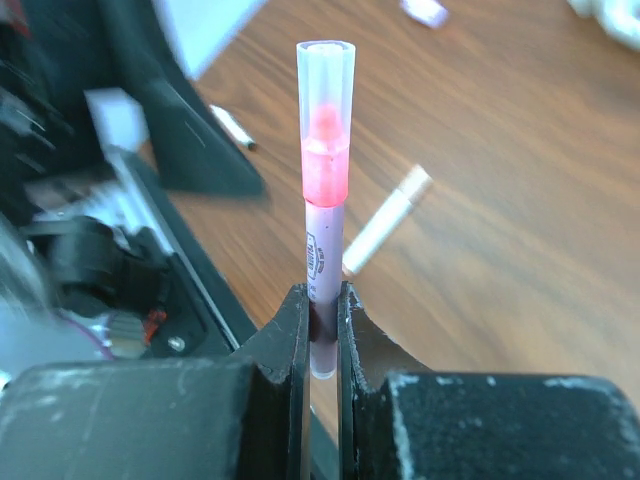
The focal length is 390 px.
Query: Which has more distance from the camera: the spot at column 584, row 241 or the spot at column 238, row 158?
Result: The spot at column 584, row 241
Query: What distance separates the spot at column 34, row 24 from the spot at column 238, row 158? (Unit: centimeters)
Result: Approximately 9.6 centimeters
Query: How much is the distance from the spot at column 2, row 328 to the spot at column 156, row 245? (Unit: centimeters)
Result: Approximately 33.1 centimeters
